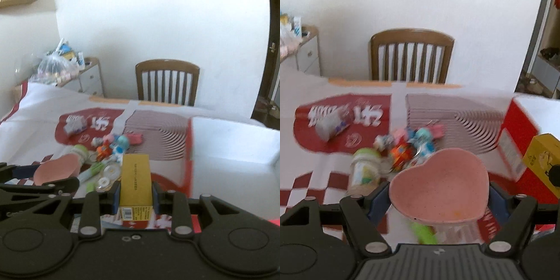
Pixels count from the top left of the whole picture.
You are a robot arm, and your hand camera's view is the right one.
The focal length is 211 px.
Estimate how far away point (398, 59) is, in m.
1.111
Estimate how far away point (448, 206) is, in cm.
13.2
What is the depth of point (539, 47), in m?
2.602
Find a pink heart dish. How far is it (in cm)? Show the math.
Position in the image: (441, 186)
Edge pixels: (389, 190), (488, 183)
Size in the image = √((488 - 389)² + (190 - 183)²) = 99 px
Real size ≈ 6.5 cm
Distance from the camera = focal length × real size / size in the image = 211 × 6.5 / 99 = 13.9 cm
